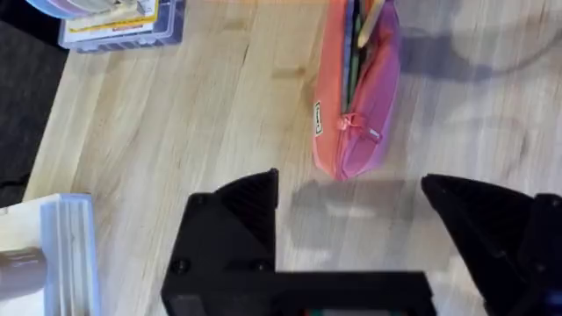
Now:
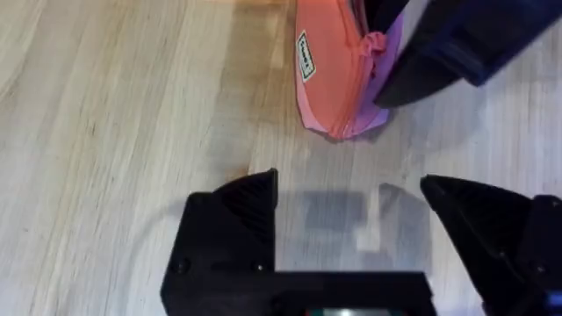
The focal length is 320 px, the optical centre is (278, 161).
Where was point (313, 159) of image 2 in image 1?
[323, 191]
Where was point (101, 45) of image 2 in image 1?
[185, 105]
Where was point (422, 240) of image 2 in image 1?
[406, 262]
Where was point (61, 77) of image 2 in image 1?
[162, 128]
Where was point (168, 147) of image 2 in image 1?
[223, 177]
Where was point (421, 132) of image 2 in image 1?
[414, 173]
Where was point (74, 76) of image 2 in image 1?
[169, 127]
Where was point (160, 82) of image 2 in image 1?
[220, 131]
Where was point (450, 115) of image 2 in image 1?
[441, 159]
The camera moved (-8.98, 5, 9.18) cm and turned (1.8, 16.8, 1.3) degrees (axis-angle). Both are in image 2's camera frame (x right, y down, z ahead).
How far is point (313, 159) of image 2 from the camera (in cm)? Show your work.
In image 1: (323, 191)
Lens distortion: small
Corrected for the turn = (323, 191) rotated by (-1.8, -16.8, -1.3) degrees = (229, 201)
Shift in x = 229 − 313 = -84 px
Pixels from centre = 229 − 278 = -49 px
Depth = (focal length × move right − pixels from centre × move ahead) / shift = (320 × (-8.98) − (-49) × 9.18) / (-84) = (-2873.6 − (-449.82)) / (-84) = -2423.78 / (-84) = 28.9 cm
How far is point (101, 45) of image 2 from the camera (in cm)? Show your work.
In image 1: (185, 105)
Lens distortion: small
Corrected for the turn = (185, 105) rotated by (-1.8, -16.8, -1.3) degrees = (70, 112)
Shift in y = 112 − 45 = 67 px
Pixels from centre = 112 − 161 = -49 px
Depth = (focal length × move down − pixels from centre × move ahead) / shift = (320 × 5 − (-49) × 9.18) / 67 = (1600 − (-449.82)) / 67 = 2049.82 / 67 = 30.6 cm
